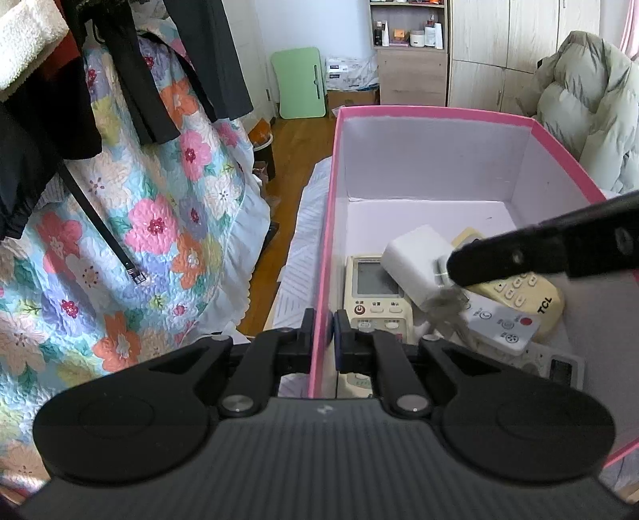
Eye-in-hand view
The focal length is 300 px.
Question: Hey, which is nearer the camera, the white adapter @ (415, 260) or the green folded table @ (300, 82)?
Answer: the white adapter

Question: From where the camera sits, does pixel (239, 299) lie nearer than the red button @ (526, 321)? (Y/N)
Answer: N

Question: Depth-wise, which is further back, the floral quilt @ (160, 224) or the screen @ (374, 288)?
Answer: the floral quilt

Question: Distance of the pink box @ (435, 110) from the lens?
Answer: 25cm

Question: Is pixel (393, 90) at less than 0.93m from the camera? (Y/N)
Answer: N

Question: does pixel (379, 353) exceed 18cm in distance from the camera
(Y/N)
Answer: N

